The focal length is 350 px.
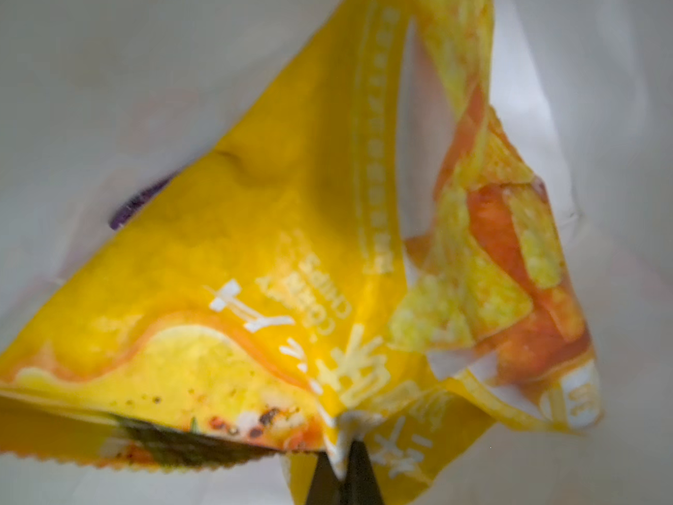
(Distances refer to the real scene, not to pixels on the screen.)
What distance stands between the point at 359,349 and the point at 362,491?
2.8cm

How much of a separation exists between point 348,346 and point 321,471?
2.8 centimetres

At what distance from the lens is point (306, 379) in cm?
8.6

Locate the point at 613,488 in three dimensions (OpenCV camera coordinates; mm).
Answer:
(147, 117, 180)

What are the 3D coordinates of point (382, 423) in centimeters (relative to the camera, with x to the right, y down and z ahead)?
(1.2, 4.3, 9.3)

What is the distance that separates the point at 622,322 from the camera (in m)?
0.217

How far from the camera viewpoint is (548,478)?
185mm

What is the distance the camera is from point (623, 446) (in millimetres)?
188

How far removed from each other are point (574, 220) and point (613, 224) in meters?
0.026

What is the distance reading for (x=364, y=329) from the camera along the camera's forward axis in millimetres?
84

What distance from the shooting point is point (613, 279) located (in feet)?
0.754

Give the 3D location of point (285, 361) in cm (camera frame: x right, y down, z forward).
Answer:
(-1.2, 2.6, 8.6)

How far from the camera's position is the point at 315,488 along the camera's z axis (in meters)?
0.075

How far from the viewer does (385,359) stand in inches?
3.35

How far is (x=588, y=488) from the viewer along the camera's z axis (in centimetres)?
18.1
